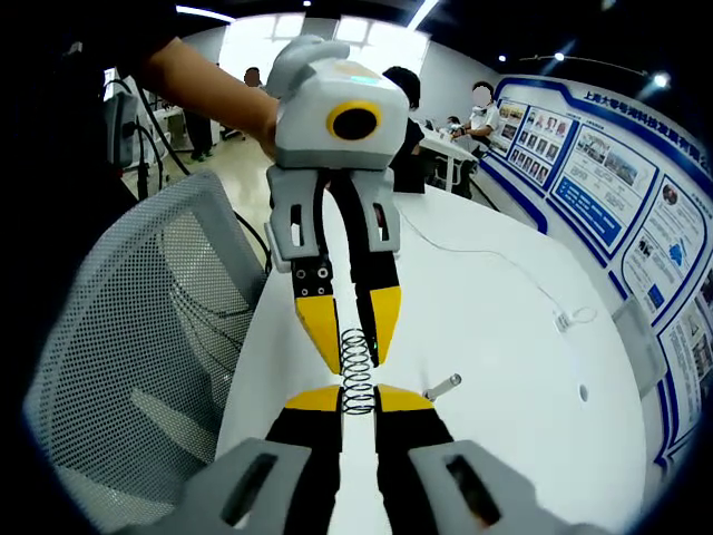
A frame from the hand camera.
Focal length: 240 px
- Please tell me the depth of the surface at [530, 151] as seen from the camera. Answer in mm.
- It's 2253 mm away.
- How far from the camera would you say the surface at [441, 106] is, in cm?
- Somewhere near 333.6 cm.
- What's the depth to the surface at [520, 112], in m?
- It's 2.308 m away.
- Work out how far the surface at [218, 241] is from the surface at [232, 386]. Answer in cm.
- 16.0 cm or so.
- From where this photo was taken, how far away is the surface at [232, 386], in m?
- Around 0.192 m.
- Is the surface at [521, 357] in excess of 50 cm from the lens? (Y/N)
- N
